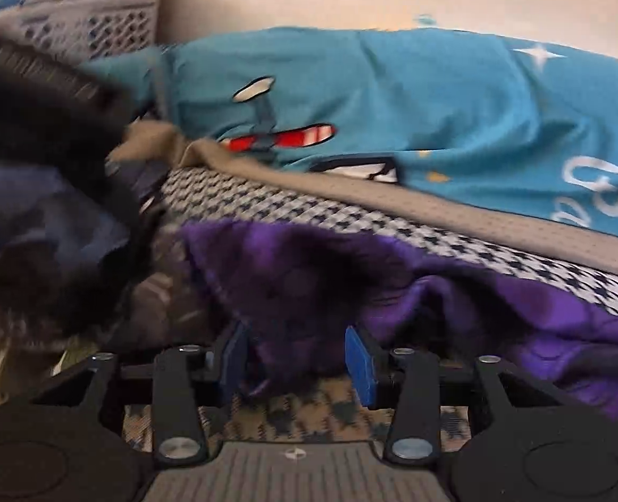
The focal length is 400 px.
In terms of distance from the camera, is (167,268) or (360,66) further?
(360,66)

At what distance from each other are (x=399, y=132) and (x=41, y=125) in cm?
32.8

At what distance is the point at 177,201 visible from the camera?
39.3cm

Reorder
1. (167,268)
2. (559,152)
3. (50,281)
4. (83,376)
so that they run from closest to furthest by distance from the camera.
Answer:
1. (83,376)
2. (50,281)
3. (167,268)
4. (559,152)

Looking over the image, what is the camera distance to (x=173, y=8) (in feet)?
1.952

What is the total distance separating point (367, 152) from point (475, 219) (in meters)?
0.128

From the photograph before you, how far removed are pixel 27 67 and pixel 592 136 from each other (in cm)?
37.9

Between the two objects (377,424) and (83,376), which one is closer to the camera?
(83,376)

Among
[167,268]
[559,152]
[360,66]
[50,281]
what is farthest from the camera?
[360,66]

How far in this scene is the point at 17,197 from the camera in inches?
8.44

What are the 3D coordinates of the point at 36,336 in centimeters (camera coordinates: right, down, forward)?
(-14.7, 4.8, 17.3)

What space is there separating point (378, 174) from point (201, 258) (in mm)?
231

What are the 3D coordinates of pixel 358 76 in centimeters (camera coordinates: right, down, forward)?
(5.3, -18.0, 38.0)

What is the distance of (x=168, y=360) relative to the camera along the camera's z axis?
8.6 centimetres

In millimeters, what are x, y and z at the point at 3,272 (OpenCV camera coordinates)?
(-160, 13, 162)

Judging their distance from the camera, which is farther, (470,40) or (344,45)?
(344,45)

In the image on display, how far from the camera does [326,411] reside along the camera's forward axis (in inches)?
7.29

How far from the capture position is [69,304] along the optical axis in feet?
0.559

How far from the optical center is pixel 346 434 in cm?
17.3

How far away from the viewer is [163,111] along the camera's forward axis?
1.701ft

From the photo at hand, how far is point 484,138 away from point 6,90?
1.133 ft

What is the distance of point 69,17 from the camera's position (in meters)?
0.444

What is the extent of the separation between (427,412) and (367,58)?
1.236 ft
